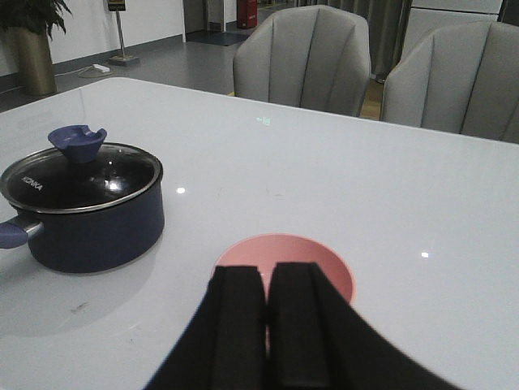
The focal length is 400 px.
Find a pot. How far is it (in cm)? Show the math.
Location: (85, 195)
Edge pixels: (81, 125), (81, 272)
Apparent size = 272 − 125 = 147 px
Physical size ≈ 16.9 cm
Distance = focal length × physical size ÷ apparent size = 400 × 16.9 ÷ 147 = 46.0 cm
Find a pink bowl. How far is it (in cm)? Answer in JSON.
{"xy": [262, 251], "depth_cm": 42.7}
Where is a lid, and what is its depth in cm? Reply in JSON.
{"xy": [44, 182], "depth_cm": 43.6}
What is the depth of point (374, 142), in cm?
79.0
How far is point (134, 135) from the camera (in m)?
0.803
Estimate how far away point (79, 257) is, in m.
0.439
